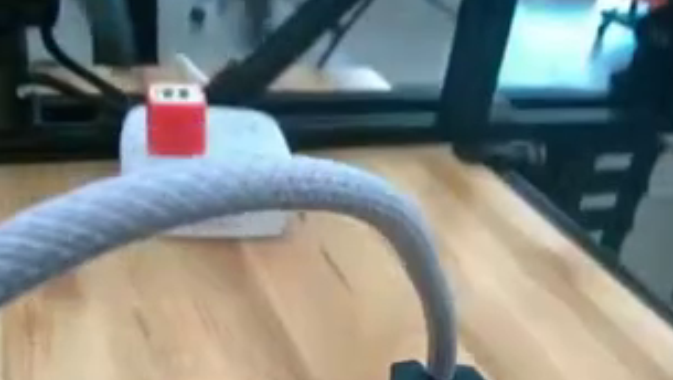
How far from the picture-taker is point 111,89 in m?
0.539

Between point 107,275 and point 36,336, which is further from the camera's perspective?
point 107,275

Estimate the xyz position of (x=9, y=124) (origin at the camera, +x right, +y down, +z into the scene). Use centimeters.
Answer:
(-21.5, -4.1, 49.1)

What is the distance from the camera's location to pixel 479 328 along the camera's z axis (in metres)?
0.394

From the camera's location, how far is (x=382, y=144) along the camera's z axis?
1.957 feet

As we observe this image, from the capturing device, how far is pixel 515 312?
1.351ft

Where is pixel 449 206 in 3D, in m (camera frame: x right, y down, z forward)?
(0.082, 0.013, 0.517)

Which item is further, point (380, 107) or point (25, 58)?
point (380, 107)

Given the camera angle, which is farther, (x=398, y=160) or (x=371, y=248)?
(x=398, y=160)

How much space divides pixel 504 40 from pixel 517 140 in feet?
0.331

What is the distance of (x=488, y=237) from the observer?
0.486 metres

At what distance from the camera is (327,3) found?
0.503 meters

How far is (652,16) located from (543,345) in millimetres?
458

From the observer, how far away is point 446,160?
593 mm

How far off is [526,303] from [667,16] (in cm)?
40.6

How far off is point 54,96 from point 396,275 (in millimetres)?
278

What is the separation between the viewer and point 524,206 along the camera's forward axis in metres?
0.538

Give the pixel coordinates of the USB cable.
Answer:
(60, 252)
